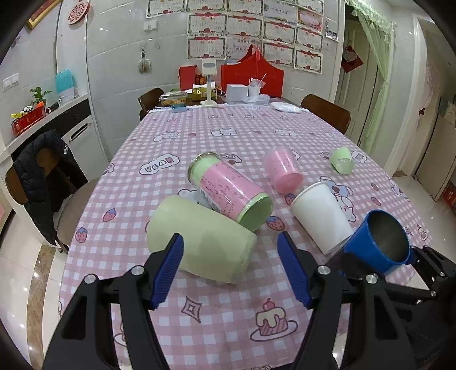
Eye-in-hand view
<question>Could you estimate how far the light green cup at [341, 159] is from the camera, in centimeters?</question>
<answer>approximately 35.4 centimeters</answer>
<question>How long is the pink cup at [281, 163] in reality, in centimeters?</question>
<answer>approximately 8.6 centimeters</answer>
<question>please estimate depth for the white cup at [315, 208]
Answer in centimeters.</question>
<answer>approximately 21.0 centimeters</answer>
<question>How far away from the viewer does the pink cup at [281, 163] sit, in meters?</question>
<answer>approximately 0.294 meters</answer>
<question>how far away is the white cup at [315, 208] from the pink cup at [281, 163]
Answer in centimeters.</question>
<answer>approximately 11.2 centimeters</answer>
